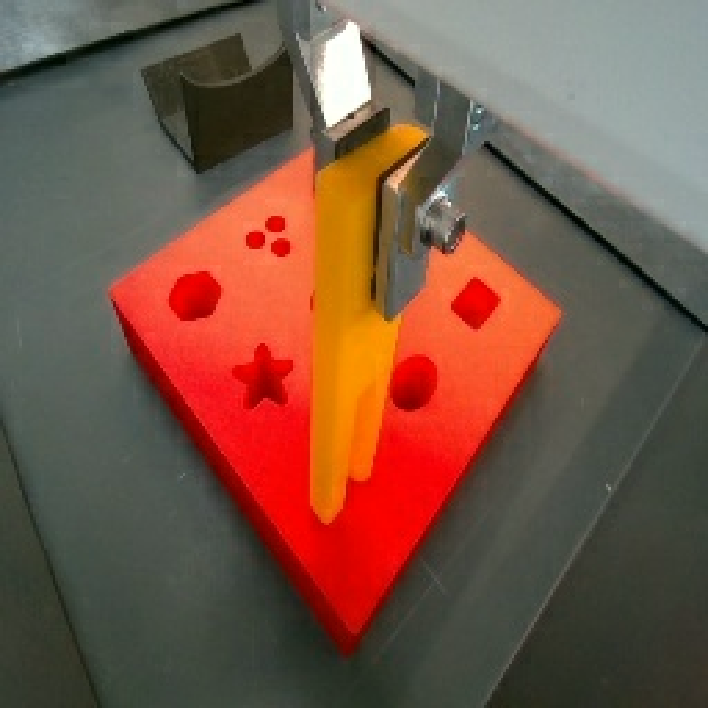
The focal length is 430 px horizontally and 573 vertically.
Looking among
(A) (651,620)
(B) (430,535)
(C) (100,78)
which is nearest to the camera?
(A) (651,620)

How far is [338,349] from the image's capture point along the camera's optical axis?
0.492 ft

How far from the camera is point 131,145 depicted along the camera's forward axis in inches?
17.56

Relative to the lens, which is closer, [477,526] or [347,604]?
[347,604]

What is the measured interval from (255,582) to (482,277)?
224 millimetres

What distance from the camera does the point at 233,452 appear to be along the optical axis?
24.5 cm

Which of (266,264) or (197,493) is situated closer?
(197,493)

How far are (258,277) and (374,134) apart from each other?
0.19 metres

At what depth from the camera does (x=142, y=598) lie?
0.25 m

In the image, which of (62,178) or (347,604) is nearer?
(347,604)

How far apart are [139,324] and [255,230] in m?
0.10

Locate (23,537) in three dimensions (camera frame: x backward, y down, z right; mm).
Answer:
(-249, 79, -187)

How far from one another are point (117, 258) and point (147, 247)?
2.6 centimetres

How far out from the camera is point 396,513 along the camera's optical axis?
9.31 inches

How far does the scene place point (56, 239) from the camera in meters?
0.38

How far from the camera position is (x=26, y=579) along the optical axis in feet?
0.78

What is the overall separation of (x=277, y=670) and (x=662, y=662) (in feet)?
0.60

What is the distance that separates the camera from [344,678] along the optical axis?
0.790 ft

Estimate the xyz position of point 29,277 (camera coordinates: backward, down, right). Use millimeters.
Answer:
(-354, -49, -262)

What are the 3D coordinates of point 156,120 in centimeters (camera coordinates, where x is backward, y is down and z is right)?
(-46.9, -19.4, -20.7)

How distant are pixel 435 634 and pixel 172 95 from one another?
1.514ft

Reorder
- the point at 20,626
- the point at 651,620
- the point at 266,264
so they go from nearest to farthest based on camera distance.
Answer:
the point at 651,620
the point at 20,626
the point at 266,264

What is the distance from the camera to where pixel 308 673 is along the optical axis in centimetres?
24.1
